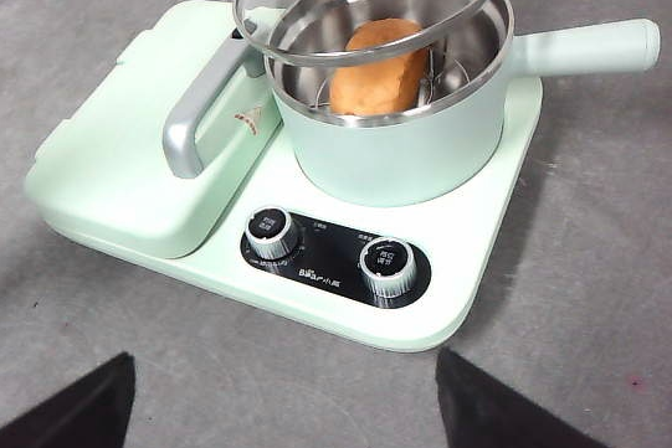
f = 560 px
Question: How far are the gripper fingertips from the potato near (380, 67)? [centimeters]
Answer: About 27.3cm.

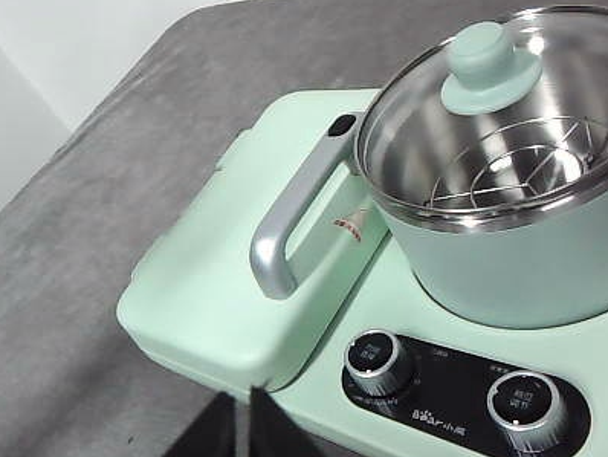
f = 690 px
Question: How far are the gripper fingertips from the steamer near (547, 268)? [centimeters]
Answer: About 25.9cm.

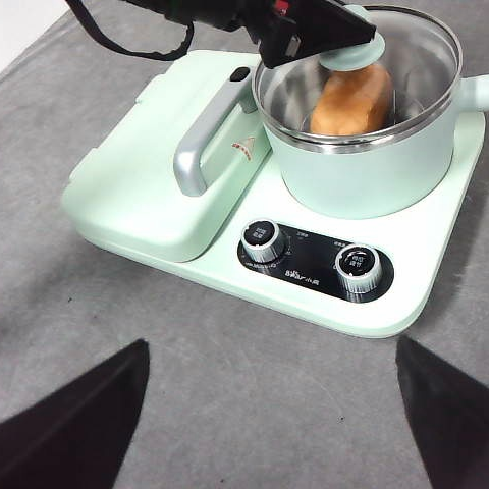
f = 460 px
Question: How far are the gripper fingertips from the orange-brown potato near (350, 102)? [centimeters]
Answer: About 27.5cm.

